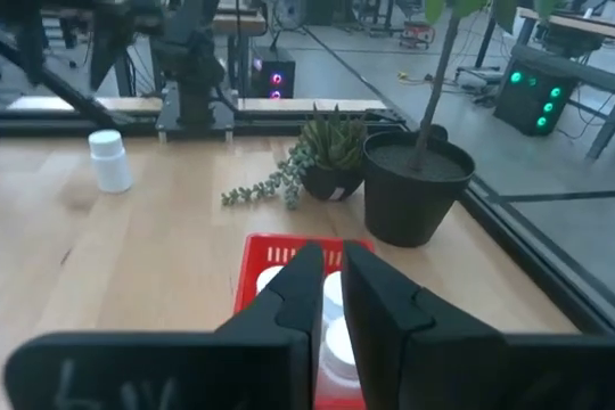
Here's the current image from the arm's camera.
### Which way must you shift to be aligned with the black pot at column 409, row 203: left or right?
right

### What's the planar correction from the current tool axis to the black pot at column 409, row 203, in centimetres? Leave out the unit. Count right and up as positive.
[10.5, -7.7]

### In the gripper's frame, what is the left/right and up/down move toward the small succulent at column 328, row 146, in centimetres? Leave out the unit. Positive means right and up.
[2.7, -3.4]

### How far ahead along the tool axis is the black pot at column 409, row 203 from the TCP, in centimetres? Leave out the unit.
26.1

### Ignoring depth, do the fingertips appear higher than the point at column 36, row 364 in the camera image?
yes

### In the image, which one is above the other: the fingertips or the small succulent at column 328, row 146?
the small succulent at column 328, row 146

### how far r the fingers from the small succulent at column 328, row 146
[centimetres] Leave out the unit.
34.3

